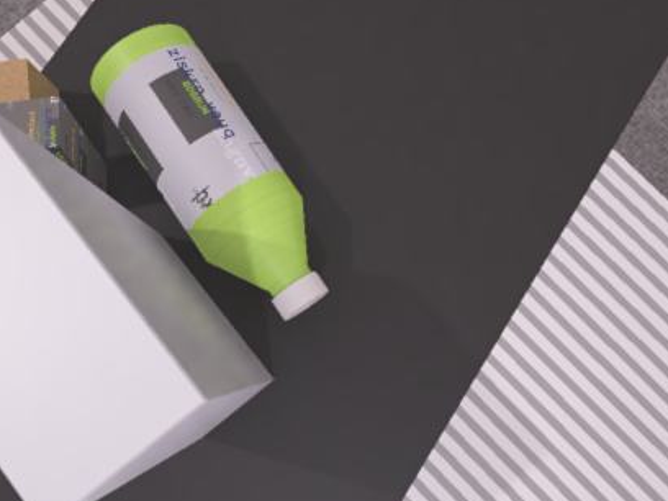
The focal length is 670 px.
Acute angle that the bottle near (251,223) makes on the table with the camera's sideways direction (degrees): 56 deg
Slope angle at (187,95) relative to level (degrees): 18 deg
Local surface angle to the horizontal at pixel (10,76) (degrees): 0 deg
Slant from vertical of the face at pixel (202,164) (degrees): 82 deg
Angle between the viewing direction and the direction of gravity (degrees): 9 deg
